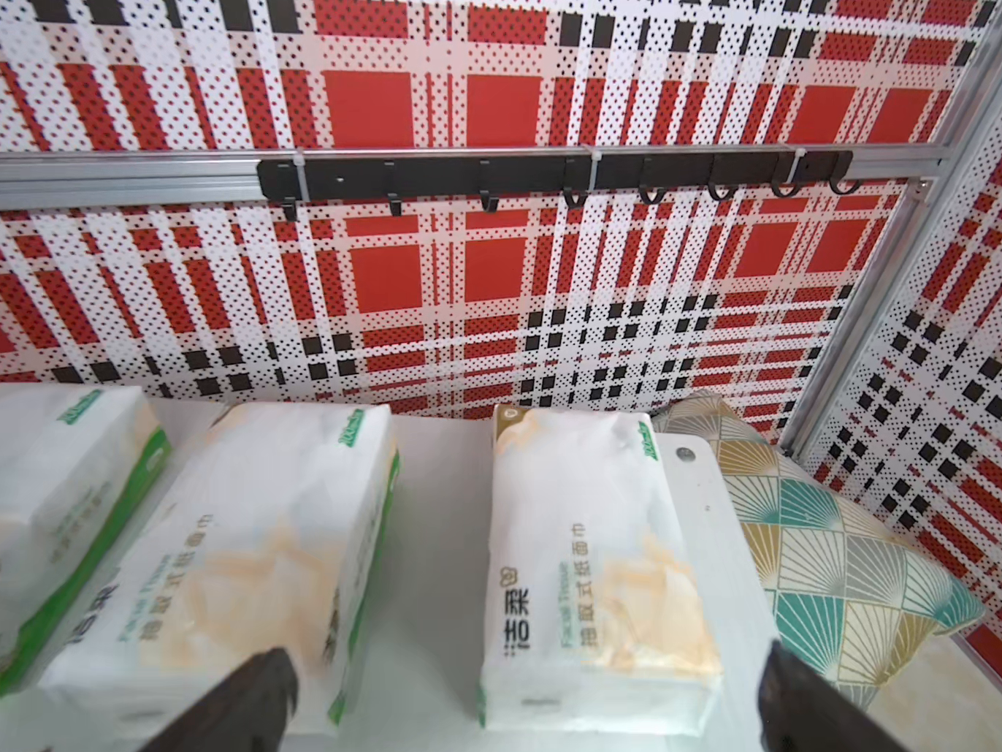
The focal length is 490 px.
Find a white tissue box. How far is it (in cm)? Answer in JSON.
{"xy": [600, 645], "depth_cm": 17.8}
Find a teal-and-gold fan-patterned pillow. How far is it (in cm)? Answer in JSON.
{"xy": [863, 596], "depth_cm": 48.3}
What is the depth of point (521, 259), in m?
0.546
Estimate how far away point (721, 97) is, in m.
0.494
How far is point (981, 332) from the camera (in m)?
0.610
